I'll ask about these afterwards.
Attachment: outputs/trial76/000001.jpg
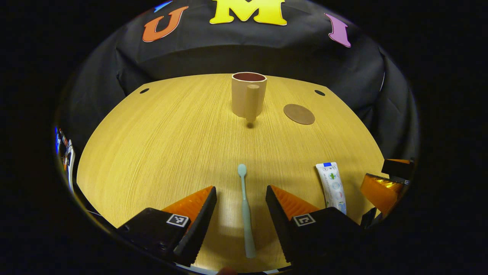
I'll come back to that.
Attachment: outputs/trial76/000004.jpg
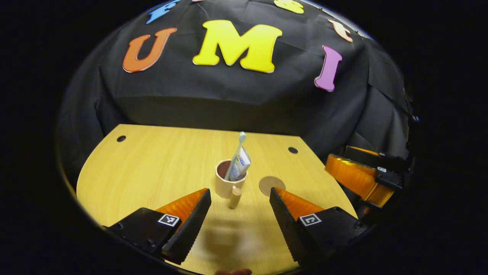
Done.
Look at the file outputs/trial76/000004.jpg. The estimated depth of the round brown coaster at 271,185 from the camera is 0.379 m.
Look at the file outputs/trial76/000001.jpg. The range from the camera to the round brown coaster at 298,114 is 0.281 m.
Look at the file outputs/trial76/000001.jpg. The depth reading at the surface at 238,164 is 0.184 m.
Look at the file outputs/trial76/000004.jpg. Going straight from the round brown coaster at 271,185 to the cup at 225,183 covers 0.181 m.
